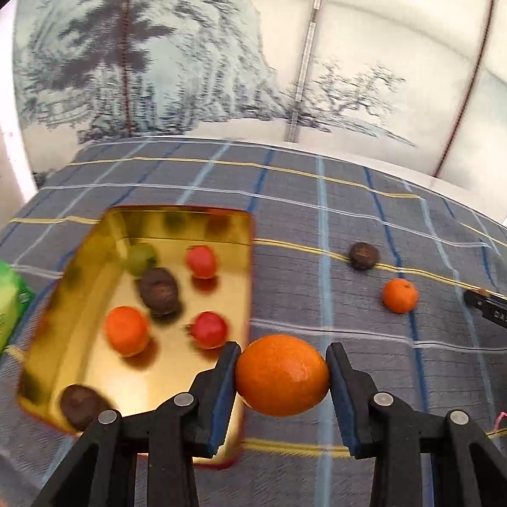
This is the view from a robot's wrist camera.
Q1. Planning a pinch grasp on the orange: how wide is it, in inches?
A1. approximately 1.4 inches

